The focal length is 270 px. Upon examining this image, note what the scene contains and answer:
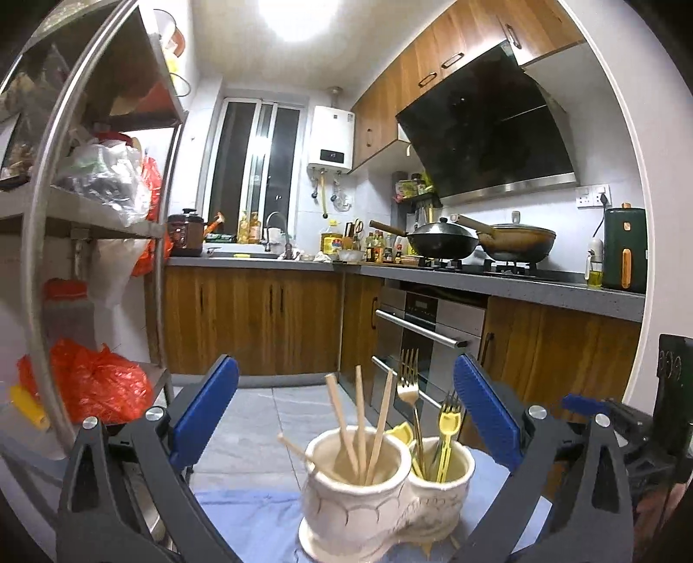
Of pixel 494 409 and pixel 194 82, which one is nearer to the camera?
pixel 494 409

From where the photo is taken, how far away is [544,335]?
17.36 inches

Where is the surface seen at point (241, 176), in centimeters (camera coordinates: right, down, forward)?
(-83.1, -87.5, 194.8)

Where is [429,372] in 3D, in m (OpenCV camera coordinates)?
(0.287, 0.295, 0.823)

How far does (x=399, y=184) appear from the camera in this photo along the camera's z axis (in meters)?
1.774

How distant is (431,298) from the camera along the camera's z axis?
2.742 feet

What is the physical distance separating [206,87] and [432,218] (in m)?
2.021

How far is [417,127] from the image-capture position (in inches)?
48.70

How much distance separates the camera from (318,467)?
16.2 centimetres

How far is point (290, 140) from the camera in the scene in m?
2.052

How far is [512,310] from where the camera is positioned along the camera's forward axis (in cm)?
53.4

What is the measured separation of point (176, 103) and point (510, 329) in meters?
1.057

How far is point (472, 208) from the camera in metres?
1.307

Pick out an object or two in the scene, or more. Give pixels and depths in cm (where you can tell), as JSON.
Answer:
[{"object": "cream two-cup ceramic holder", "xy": [368, 511], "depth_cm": 14.1}, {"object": "blue cloth", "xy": [251, 520]}, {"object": "oven", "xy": [425, 334], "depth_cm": 78.4}]

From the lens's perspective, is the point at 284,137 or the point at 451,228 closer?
the point at 451,228

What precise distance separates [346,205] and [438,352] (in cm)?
159.0

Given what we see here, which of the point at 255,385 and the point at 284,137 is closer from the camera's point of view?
the point at 255,385

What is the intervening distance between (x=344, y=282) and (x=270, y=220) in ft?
2.746
